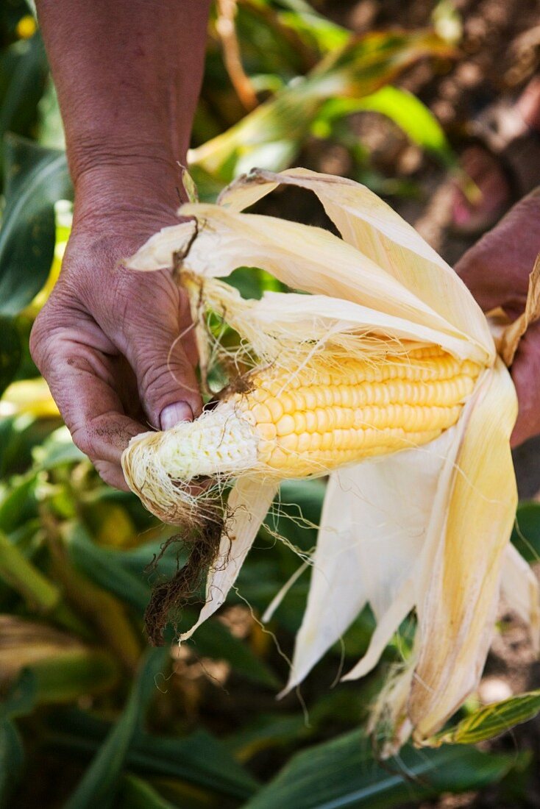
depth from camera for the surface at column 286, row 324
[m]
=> ~0.493 metres.
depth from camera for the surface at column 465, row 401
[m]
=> ~0.567 metres.
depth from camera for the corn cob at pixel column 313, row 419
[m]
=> ~0.486 metres.
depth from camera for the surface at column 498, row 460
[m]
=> ~0.562 metres.
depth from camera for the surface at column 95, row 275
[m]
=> ~0.546 metres.
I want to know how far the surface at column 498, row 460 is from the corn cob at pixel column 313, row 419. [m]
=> ~0.124 metres.
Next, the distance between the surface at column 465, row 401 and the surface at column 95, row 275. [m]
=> ~0.196 metres.
